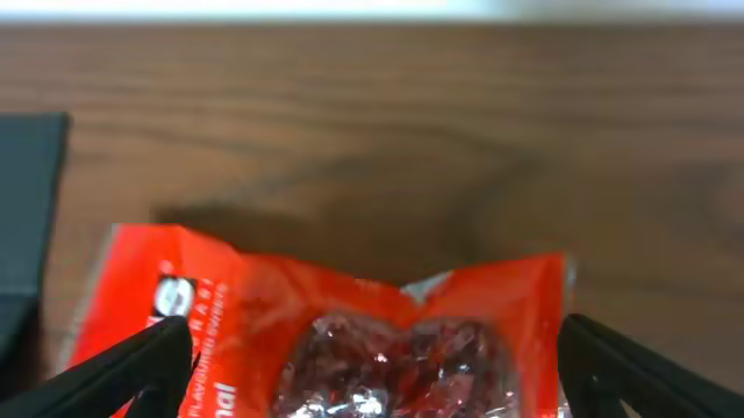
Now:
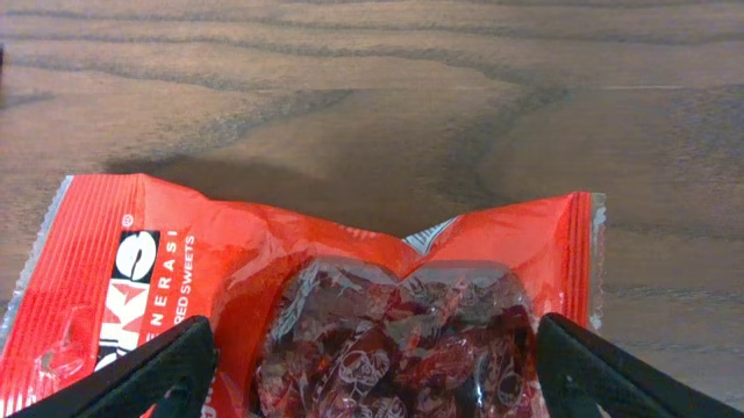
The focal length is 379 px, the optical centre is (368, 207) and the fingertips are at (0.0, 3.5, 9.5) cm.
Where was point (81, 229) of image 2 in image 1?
[126, 271]
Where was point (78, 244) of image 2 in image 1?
[123, 284]
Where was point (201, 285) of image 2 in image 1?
[229, 329]
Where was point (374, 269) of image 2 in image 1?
[377, 322]
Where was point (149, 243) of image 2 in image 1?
[185, 288]
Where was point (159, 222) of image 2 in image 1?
[194, 270]
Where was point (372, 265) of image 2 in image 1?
[375, 318]
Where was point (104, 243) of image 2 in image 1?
[145, 285]
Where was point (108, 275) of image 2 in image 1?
[148, 313]
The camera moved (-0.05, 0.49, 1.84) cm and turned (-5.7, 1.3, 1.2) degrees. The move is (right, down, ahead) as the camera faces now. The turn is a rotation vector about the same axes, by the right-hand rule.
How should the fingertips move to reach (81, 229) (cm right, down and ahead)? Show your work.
Same point in image 1: (126, 271)
Lens distortion: small
Corrected for the turn = (126, 271) rotated by (5.7, -1.3, -1.2) degrees = (118, 239)
Parallax in x = 118 − 81 = 37 px
Pixels from centre = 118 − 368 = -250 px
Depth = (focal length × move right − pixels from centre × move ahead) ÷ parallax = (379 × (-0.05) − (-250) × 1.84) ÷ 37 = (-18.95 − (-460)) ÷ 37 = 441.05 ÷ 37 = 11.9 cm
Right of the camera = (x − centre x) × depth ÷ focal length = (81 − 368) × 11.9 ÷ 379 = -9.0 cm
Down from the camera = (y − centre y) × depth ÷ focal length = (229 − 207) × 11.9 ÷ 379 = 0.7 cm
From the fingertips = (right, down, depth) − fingertips = (-9.0, 0.7, 11.9) − (0.0, 3.5, 9.5) = (-9.0, -2.8, 2.4) cm
Would the fingertips close on that exact spot? no
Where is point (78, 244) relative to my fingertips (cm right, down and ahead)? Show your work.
Same point in image 1: (123, 284)
Lens distortion: small
Corrected for the turn = (123, 284) rotated by (5.7, -1.3, -1.2) degrees = (116, 251)
Parallax in x = 116 − 78 = 38 px
Pixels from centre = 116 − 368 = -252 px
Depth = (focal length × move right − pixels from centre × move ahead) ÷ parallax = (379 × (-0.05) − (-252) × 1.84) ÷ 38 = (-18.95 − (-463.68)) ÷ 38 = 444.73 ÷ 38 = 11.7 cm
Right of the camera ≈ -9.1 cm
Down from the camera ≈ 1.2 cm
From the fingertips = (right, down, depth) − fingertips = (-9.1, 1.2, 11.7) − (0.0, 3.5, 9.5) = (-9.1, -2.3, 2.2) cm
Would the fingertips close on that exact spot? no
